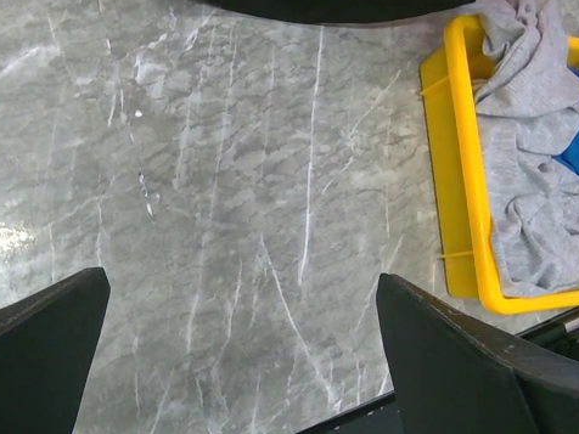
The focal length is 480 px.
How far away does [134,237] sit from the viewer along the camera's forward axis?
0.322 metres

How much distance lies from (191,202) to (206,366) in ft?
0.384

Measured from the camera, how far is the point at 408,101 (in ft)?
1.463

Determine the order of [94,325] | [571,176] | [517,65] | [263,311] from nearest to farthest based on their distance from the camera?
[94,325], [263,311], [517,65], [571,176]

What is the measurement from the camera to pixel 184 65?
36.0 centimetres

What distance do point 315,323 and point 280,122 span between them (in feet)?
0.533

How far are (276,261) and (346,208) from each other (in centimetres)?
7.8

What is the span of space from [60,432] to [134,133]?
25.5 cm

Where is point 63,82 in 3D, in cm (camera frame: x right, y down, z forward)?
(-15.6, -9.3, 32.0)

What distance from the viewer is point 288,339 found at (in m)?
0.357

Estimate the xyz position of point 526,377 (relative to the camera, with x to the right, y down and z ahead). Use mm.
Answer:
(36, 24, 73)

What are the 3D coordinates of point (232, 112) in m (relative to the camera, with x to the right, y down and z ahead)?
(-0.044, -0.081, 0.370)

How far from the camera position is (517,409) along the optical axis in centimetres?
7.1

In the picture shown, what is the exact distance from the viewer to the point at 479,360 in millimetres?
84

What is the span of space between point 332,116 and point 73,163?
211 millimetres

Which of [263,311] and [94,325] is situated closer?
[94,325]

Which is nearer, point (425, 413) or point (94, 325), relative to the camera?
point (425, 413)

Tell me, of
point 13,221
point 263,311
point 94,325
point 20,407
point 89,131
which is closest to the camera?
point 20,407

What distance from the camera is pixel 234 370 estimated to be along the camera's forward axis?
0.335 m

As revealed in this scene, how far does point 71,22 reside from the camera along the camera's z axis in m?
0.329

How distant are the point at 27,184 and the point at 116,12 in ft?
0.471

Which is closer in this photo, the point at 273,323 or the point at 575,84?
the point at 273,323

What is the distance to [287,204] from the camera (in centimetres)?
37.6
